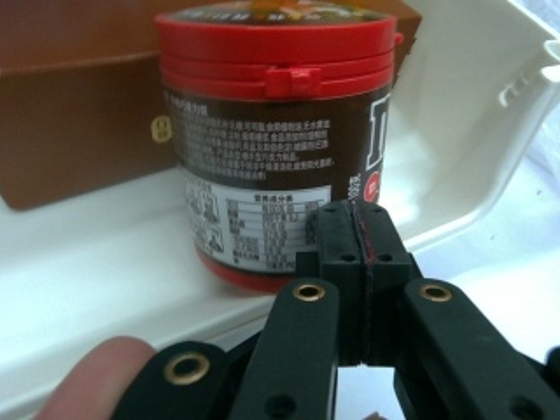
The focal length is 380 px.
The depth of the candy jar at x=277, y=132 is 101 mm.
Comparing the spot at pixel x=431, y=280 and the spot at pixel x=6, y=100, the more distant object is the spot at pixel x=6, y=100.
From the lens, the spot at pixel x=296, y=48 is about 76 mm away.
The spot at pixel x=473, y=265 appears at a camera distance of 167 mm.
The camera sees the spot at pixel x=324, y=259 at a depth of 77 mm.
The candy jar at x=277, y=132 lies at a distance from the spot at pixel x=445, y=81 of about 125 mm.
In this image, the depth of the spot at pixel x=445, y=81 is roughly 183 mm.
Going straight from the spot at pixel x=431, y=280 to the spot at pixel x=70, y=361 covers 108 mm.
